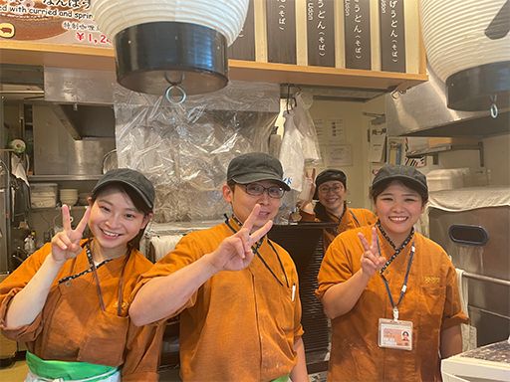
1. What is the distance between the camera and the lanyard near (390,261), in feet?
6.4 feet
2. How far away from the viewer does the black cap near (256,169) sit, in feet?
5.8 feet
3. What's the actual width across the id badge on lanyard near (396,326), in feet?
0.3 feet
